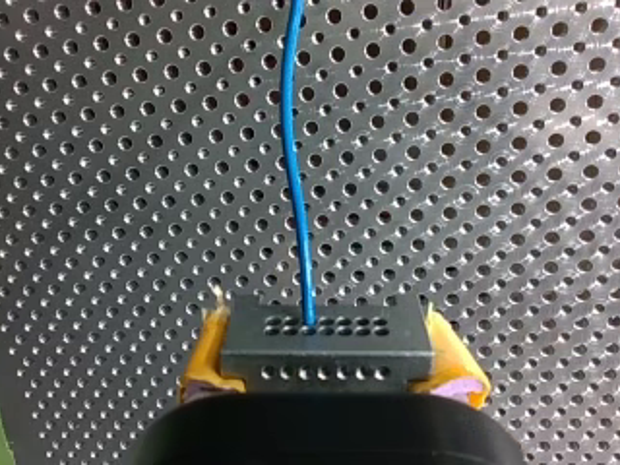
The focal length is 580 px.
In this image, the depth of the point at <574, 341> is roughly 37.9 cm.
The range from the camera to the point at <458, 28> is 32.2 cm.
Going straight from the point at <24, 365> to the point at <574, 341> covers 40.1 cm.
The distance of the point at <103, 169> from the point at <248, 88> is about 11.3 cm.
